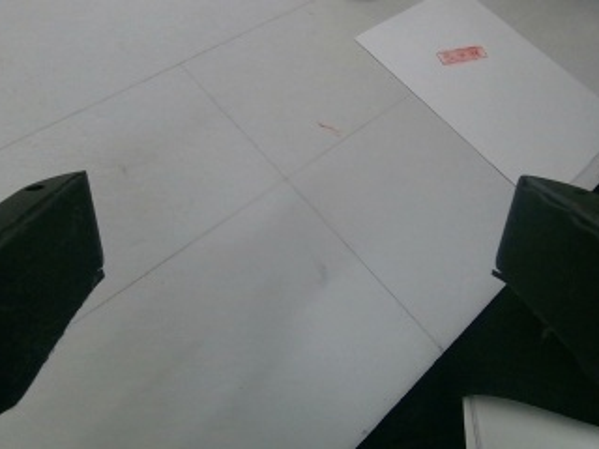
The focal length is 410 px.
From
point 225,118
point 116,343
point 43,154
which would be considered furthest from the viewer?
point 225,118

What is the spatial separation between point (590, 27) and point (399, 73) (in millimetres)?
168

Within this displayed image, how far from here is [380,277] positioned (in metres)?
0.191

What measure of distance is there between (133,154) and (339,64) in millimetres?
132

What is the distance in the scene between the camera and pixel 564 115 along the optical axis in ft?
0.860

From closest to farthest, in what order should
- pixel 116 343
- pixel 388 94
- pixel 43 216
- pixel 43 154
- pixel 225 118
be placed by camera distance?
1. pixel 43 216
2. pixel 116 343
3. pixel 43 154
4. pixel 225 118
5. pixel 388 94

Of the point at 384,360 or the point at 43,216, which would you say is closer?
the point at 43,216

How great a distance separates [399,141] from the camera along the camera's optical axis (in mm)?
228

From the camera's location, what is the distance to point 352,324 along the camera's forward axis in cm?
17.9

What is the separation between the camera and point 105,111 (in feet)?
0.657

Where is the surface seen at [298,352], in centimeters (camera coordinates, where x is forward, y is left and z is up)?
(16.9, 0.1, -5.3)

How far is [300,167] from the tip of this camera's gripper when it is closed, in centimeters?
10.4

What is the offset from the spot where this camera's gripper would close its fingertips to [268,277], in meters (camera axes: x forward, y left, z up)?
(0.072, 0.011, -0.028)

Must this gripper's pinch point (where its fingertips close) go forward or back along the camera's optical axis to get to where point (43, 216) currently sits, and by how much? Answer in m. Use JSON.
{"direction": "back", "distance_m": 0.038}

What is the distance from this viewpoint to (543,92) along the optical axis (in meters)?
0.267

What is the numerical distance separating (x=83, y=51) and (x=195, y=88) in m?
0.065

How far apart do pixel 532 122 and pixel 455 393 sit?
17.1 centimetres

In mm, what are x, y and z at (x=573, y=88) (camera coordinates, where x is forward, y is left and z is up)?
(275, -177, 88)

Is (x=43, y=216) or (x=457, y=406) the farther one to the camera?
(x=457, y=406)

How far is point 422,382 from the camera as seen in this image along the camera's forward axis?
0.576 feet

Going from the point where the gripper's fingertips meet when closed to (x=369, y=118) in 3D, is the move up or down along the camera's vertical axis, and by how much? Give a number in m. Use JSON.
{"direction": "up", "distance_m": 0.055}

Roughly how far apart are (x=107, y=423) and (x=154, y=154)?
0.392ft

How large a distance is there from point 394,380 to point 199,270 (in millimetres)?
95

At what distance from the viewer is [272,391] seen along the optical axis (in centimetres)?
16.1

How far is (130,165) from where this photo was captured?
0.190 meters

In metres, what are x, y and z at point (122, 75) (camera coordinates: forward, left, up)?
(0.212, 0.095, 0.080)

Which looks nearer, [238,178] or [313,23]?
[238,178]
